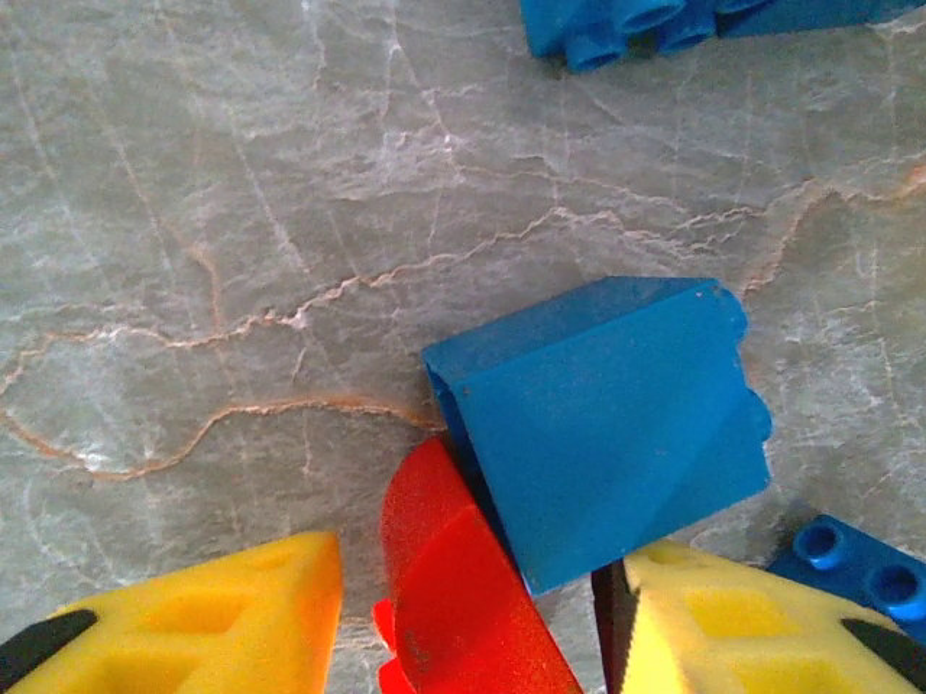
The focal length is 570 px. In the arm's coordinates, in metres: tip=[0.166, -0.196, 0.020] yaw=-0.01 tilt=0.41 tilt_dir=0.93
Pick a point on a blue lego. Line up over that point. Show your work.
Blue lego: pixel (609, 422)
Going straight down, the gripper lands at: (463, 558)
Offset right in the image ≈ 0.016 m
Offset up in the image ≈ 0.027 m
Image right, in the arm's axes = (cos(yaw), sin(yaw)) = (cos(-0.01), sin(-0.01)) = (1.000, -0.010)
Image up, in the arm's axes = (-sin(yaw), cos(yaw)) = (0.010, 1.000)
Move = offset right × image right + offset up × image up = 0.016 × (1.000, -0.010) + 0.027 × (0.010, 1.000) = (0.016, 0.027) m
Target = tip + move = (0.166, -0.196) + (0.016, 0.027) = (0.182, -0.169) m
Length of the move = √(0.016² + 0.027²) = 0.031 m
Lined up before the move (within 0.02 m)? 0.031 ≥ 0.02, so no
